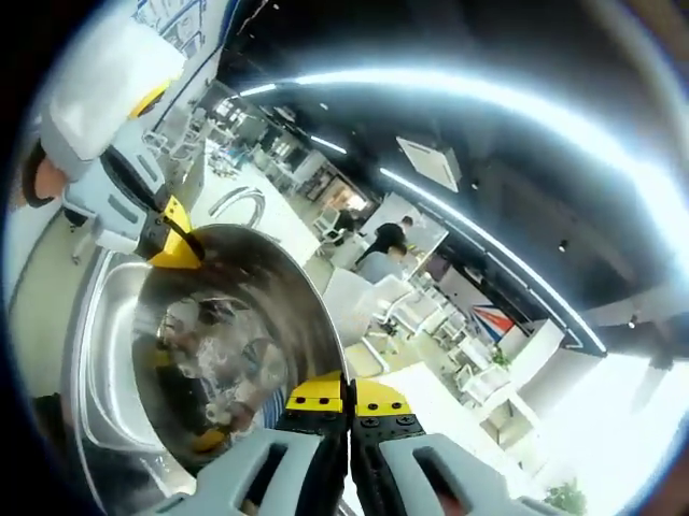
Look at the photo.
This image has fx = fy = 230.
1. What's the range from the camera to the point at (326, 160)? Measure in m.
About 5.35 m.
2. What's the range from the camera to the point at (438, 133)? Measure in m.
About 2.56 m.
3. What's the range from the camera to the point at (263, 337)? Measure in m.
About 0.14 m.
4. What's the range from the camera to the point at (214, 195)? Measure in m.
About 1.20 m.
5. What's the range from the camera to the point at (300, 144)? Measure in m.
About 5.35 m.
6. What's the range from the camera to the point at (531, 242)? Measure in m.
About 2.84 m.
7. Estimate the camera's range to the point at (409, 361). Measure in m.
About 3.18 m.
